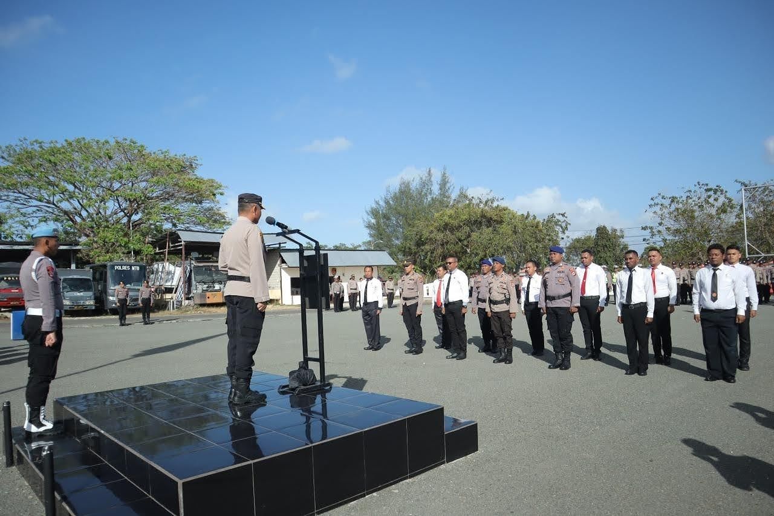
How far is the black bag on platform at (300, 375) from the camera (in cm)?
577.7
